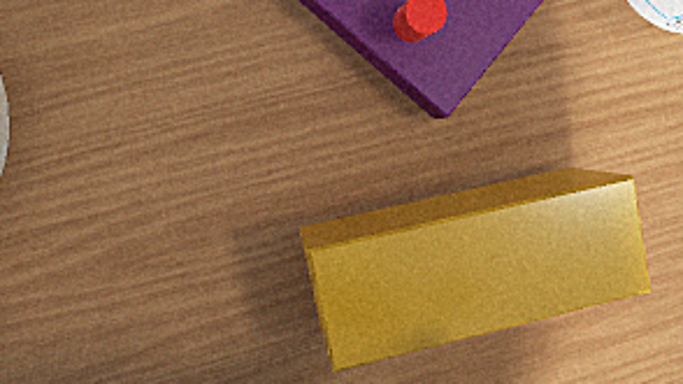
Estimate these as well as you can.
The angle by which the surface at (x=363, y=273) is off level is 0 deg.
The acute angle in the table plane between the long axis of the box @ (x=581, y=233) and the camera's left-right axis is 12 deg.
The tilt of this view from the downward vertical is 9 deg.
